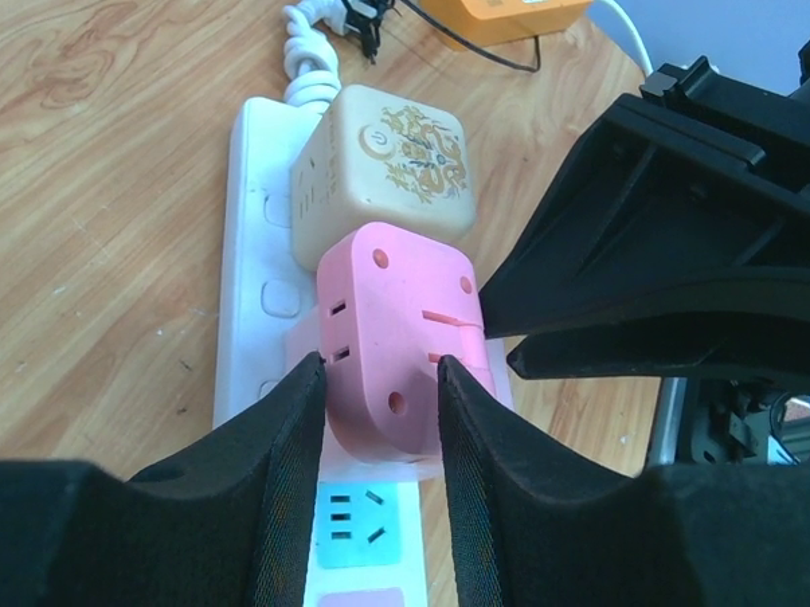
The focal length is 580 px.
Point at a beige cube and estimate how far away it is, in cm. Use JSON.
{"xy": [382, 169], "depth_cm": 20.8}
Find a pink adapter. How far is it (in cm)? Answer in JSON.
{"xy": [394, 317], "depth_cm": 15.5}
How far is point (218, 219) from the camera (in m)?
0.269
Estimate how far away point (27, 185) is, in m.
0.234
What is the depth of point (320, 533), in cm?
20.6
